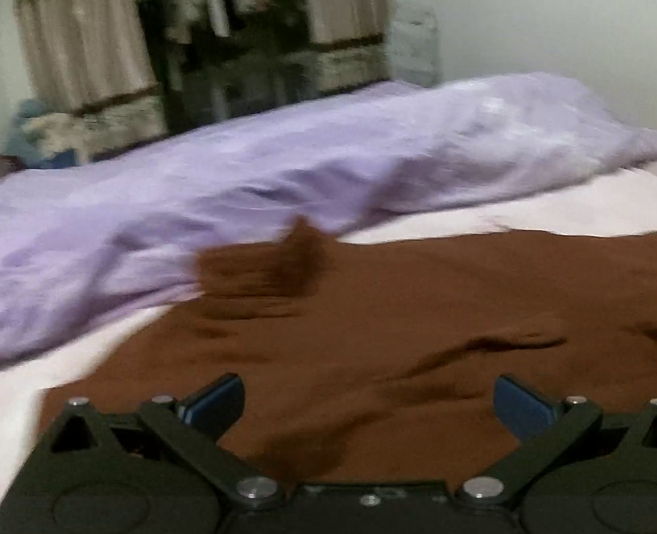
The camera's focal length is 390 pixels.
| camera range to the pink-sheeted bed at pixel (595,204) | 38.4 cm. |
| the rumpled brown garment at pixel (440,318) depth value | 25.3 cm. |
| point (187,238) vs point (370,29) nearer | Point (187,238). |
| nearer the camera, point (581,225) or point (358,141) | Point (581,225). |
